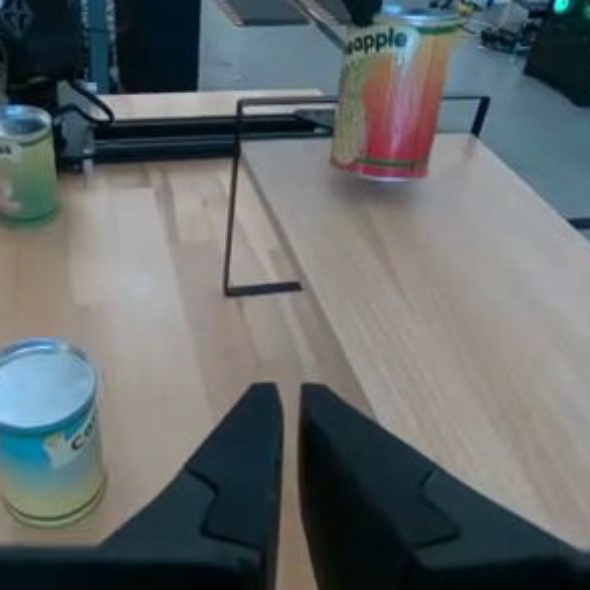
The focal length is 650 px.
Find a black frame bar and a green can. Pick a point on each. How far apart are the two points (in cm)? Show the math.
Black frame bar: at (268, 288), depth ≈ 59.8 cm
Green can: at (19, 154), depth ≈ 60.0 cm
Difference across the image ≈ 26.2 cm
Depth difference = 60.0 − 59.8 = 0.2 cm
Straight-line distance = √(difference across the image² + depth difference²) = √(26.2² + 0.2²) = 26.2 cm
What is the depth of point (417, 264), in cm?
38.8
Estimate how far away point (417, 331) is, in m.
0.344
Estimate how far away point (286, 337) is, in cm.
55.2
